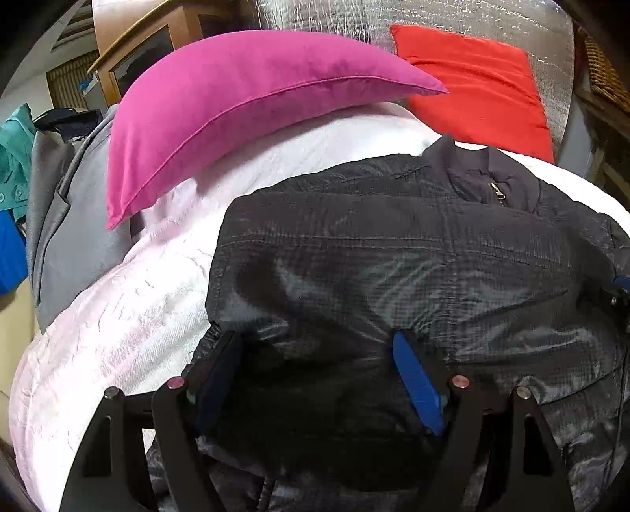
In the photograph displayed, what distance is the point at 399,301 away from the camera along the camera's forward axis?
119 mm

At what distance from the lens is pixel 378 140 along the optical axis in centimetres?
24.3

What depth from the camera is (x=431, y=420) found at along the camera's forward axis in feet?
0.200

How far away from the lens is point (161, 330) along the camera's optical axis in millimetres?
164

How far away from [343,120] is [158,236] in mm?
276

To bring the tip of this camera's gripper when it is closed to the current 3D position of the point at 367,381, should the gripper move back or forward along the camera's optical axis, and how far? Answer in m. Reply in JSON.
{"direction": "back", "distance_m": 0.026}

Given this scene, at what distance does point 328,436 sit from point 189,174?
0.242 m

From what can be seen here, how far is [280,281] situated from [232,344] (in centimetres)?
4.4

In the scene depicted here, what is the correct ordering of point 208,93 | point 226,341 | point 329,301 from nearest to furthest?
1. point 226,341
2. point 329,301
3. point 208,93

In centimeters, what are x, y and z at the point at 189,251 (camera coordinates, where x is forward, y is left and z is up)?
(23.8, 13.7, 2.0)

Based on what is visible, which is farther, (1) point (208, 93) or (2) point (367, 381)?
(1) point (208, 93)

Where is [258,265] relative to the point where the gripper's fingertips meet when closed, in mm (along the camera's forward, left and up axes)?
(5, 32, 37)

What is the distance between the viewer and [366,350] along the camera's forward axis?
0.115m

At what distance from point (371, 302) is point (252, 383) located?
73mm

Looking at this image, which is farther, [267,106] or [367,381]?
[267,106]

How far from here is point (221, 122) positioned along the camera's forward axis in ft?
0.542

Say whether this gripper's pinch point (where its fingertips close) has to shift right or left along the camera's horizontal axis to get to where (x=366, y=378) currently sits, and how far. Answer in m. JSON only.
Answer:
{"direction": "right", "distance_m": 0.025}

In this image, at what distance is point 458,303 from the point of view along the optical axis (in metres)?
0.111

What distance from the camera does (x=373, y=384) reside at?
0.339ft

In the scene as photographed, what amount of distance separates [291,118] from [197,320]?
208 mm

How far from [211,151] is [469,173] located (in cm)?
27.6

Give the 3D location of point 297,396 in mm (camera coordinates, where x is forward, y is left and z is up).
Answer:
(102, 8, -59)

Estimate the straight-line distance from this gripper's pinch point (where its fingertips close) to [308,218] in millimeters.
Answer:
71

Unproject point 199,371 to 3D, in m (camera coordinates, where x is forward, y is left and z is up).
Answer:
(0.075, 0.042, -0.037)

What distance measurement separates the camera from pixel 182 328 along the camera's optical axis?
163 millimetres

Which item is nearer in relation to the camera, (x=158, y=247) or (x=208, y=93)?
(x=208, y=93)

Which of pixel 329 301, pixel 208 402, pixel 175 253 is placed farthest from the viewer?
pixel 175 253
